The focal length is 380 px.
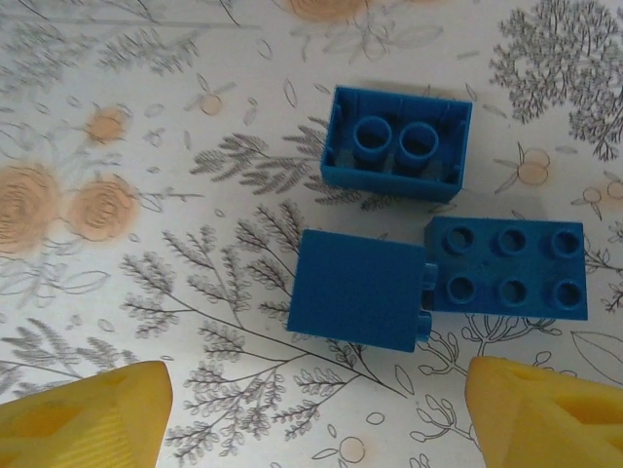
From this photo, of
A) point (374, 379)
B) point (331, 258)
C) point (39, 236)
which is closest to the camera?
point (331, 258)

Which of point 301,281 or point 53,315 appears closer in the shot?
point 301,281

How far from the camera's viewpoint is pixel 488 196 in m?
0.146

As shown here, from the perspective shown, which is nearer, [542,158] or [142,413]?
[142,413]

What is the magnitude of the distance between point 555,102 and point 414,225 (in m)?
0.075

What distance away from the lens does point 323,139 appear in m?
0.156

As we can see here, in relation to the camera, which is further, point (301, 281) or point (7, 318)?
point (7, 318)

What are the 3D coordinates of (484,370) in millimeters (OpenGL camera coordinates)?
(38, -31, -85)

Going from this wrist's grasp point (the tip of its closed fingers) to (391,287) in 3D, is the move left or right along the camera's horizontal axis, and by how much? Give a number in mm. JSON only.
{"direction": "right", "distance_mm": 22}

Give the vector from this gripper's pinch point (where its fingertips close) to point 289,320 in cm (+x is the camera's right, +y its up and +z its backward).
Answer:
(-0.9, 1.0, -2.1)

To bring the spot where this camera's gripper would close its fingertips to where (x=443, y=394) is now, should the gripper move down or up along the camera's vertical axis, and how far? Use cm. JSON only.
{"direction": "down", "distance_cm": 2.2}

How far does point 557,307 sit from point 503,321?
24 millimetres

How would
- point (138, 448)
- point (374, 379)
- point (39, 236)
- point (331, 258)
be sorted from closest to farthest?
point (138, 448)
point (331, 258)
point (374, 379)
point (39, 236)

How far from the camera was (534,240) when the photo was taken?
122mm

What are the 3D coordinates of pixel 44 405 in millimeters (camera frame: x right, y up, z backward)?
(-51, -32, -70)

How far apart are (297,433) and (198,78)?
15.1 centimetres

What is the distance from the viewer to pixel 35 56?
178mm

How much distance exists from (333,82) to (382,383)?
0.399 ft

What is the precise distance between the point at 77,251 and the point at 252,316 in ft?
0.266

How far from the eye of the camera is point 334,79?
6.32 inches

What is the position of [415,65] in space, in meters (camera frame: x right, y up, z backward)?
(0.042, 0.070, -0.158)

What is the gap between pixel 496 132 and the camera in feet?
0.491

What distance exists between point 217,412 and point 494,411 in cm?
10.1

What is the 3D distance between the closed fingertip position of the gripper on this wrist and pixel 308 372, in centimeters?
5.1

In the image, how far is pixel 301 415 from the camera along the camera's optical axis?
5.48 inches

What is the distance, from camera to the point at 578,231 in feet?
0.395

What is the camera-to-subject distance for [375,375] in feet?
0.456
